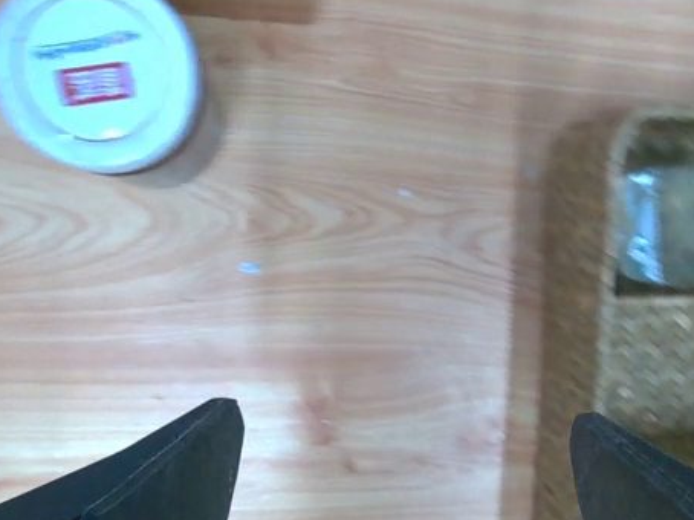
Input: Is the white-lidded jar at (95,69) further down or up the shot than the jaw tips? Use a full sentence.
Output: In the shot, the white-lidded jar at (95,69) appears further up.
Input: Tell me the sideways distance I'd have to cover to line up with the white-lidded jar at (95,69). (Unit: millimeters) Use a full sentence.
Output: Centering the tool tip on the white-lidded jar at (95,69) calls for a sideways translation of 98 mm to the left.
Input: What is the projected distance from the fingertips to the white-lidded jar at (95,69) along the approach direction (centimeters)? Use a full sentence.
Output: Moving straight along its axis, the tool tip reaches the level of the white-lidded jar at (95,69) after 11.1 cm.
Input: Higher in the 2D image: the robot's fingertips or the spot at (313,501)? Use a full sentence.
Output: In the 2D image, the robot's fingertips appear higher than the spot at (313,501).
